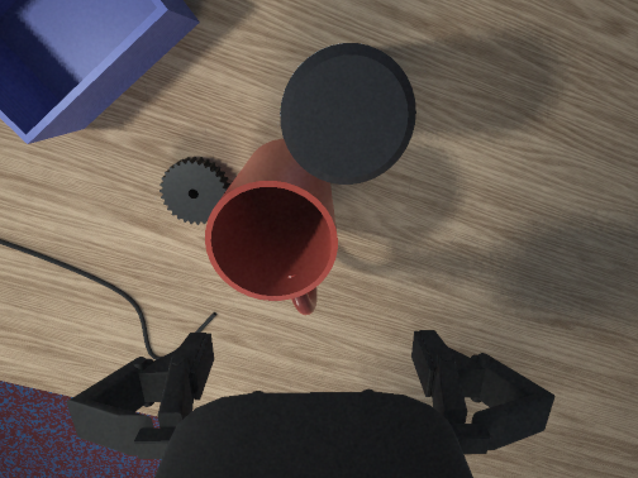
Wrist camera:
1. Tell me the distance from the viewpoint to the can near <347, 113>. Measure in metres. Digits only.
0.145
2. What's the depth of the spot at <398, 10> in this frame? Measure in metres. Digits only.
0.247
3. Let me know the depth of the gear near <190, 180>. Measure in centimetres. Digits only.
27.6
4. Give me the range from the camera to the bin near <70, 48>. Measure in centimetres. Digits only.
25.2
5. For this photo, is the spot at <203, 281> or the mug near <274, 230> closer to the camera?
mug near <274, 230>
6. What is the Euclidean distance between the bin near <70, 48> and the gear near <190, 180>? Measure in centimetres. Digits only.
11.2
